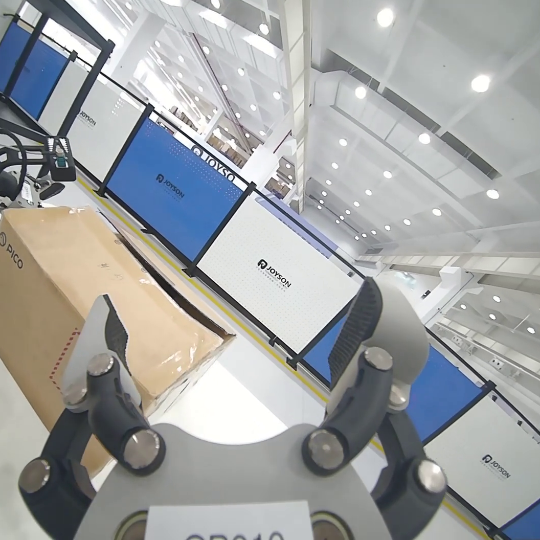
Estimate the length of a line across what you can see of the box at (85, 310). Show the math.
Actual size ≈ 21.5 cm
Opposite edges: (18, 385), (134, 257)
Size in the image = √((134 - 18)² + (385 - 257)²) = 173 px
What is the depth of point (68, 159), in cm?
36.2
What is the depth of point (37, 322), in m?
0.280
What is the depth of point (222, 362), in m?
1.700
